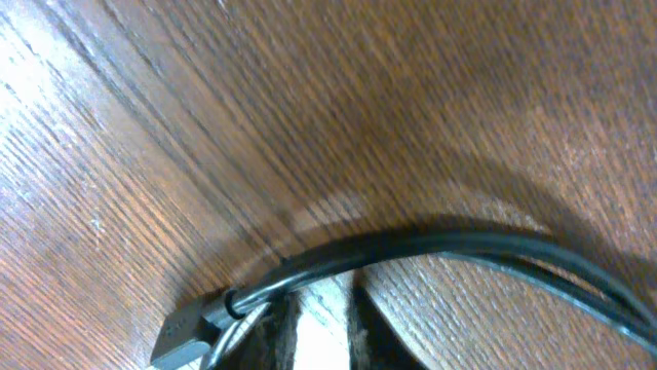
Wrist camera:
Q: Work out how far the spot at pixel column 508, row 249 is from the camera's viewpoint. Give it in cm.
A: 8.9 centimetres
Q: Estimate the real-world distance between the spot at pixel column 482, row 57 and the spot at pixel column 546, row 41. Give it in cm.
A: 1.5 centimetres
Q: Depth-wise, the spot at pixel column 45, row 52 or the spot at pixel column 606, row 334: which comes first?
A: the spot at pixel column 45, row 52
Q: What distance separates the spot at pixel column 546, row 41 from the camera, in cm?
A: 7.6 centimetres
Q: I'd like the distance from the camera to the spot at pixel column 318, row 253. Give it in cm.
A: 9.2 centimetres
